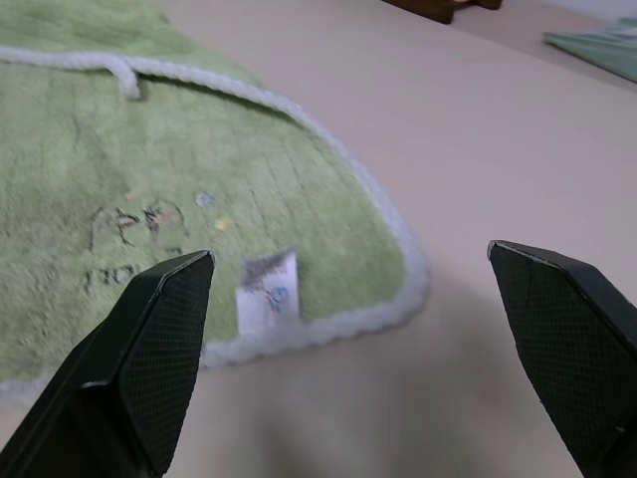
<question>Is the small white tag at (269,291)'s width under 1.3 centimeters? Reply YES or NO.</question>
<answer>NO</answer>
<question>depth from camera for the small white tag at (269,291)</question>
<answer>15.2 centimeters</answer>
